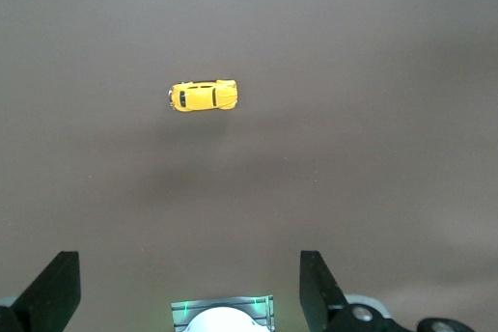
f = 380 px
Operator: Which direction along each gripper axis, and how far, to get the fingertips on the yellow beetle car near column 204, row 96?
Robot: left by 0.006 meters, up by 0.055 meters and forward by 0.427 meters
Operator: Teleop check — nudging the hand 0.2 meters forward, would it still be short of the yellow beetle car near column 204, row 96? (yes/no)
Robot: yes
